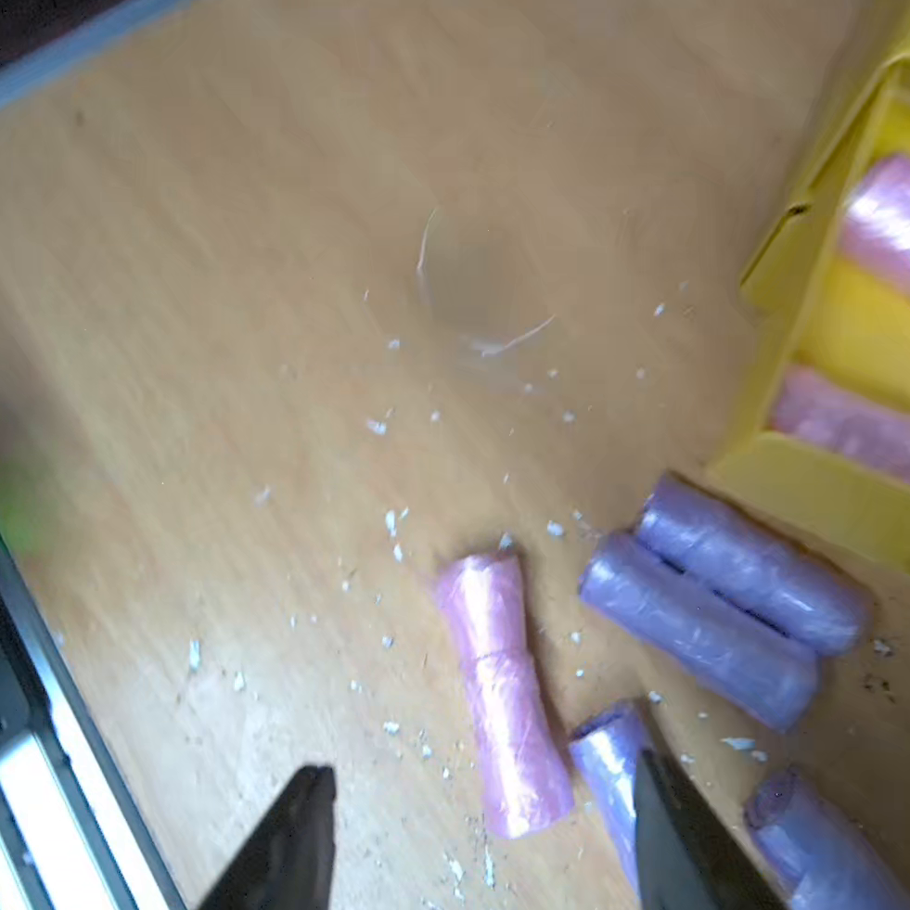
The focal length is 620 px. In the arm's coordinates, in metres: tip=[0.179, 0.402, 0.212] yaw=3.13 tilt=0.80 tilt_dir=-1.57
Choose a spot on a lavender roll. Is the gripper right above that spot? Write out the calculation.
Lavender roll: at (733, 652)
Spot straight below the gripper: (476, 721)
Error right in the image: about 0.110 m
Error up in the image: about 0.026 m
Image right, in the arm's axes = (cos(yaw), sin(yaw)) = (cos(3.13), sin(3.13)) = (-1.000, 0.012)
Image up, in the arm's axes = (-sin(yaw), cos(yaw)) = (-0.012, -1.000)
Move = error right * image right + error up * image up = 0.110 * (-1.000, 0.012) + 0.026 * (-0.012, -1.000) = (-0.110, -0.025) m
New position = tip + move = (0.179, 0.402) + (-0.110, -0.025) = (0.069, 0.377) m
Length of the move = sqrt((-0.110)^2 + (-0.025)^2) = 0.113 m
Lined up (within 0.02 m)? 0.113 >= 0.02, so no
